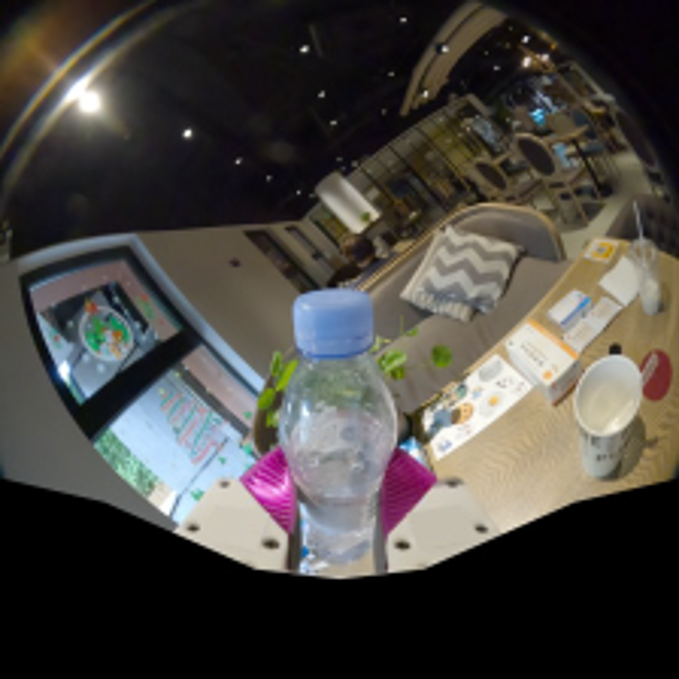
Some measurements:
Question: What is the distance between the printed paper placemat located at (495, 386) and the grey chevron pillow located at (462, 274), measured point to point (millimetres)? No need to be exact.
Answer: 775 mm

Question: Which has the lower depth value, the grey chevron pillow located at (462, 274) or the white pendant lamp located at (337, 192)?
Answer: The grey chevron pillow

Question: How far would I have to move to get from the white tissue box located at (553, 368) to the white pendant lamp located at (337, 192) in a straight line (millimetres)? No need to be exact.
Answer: 5069 mm

